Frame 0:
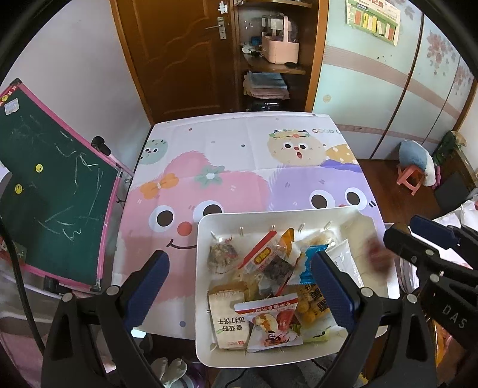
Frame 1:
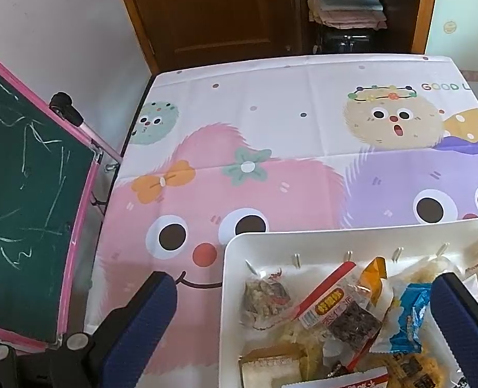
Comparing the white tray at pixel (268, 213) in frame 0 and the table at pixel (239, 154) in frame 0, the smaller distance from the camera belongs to the white tray.
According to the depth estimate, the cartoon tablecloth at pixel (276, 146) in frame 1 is 49 cm from the camera.
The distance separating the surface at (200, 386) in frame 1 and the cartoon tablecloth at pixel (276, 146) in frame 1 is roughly 36 cm.
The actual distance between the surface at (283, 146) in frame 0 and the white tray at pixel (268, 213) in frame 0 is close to 27 cm.
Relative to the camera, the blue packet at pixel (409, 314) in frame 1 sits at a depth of 23 cm.
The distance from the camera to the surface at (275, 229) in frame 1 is 41 cm.
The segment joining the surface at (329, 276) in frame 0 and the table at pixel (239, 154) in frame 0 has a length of 44 cm.
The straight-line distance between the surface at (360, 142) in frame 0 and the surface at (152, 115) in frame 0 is 184 cm.
